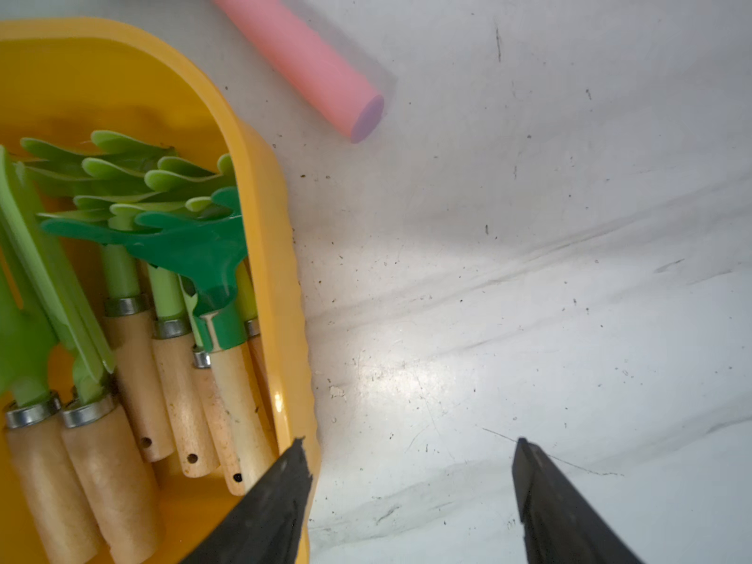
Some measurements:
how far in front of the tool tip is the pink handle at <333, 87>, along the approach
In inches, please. 4.0 inches
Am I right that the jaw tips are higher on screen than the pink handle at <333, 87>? No
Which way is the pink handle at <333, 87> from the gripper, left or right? Left
